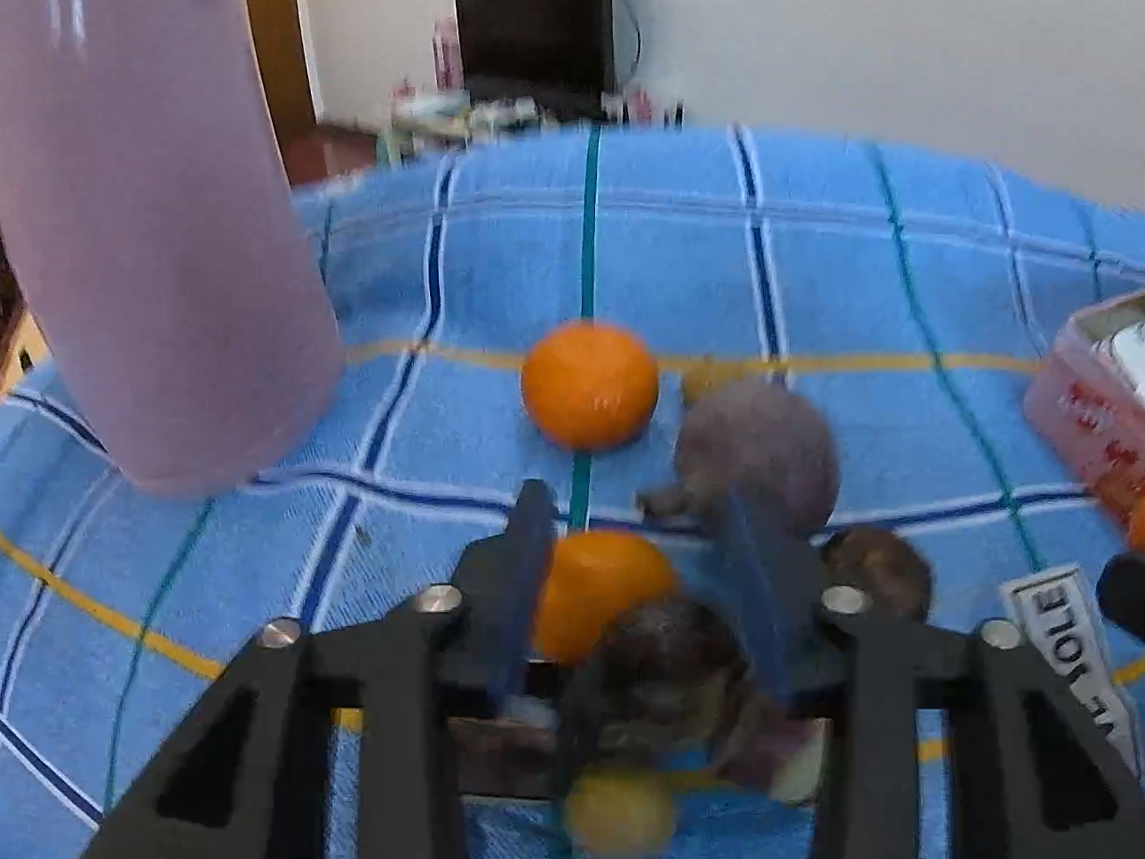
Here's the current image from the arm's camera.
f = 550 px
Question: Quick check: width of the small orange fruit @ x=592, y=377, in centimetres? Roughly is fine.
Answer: In reality, the small orange fruit @ x=592, y=377 is 5 centimetres wide.

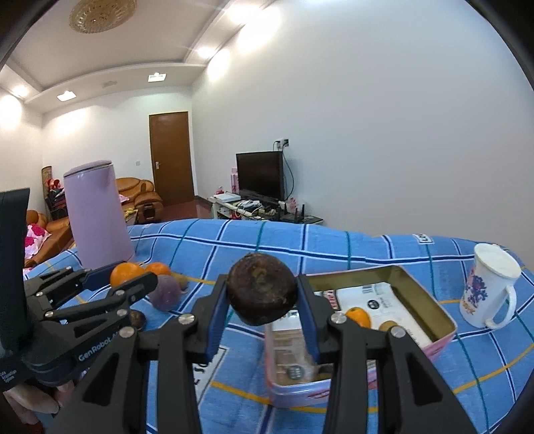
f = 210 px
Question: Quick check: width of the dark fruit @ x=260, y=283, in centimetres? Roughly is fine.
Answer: In reality, the dark fruit @ x=260, y=283 is 4 centimetres wide.

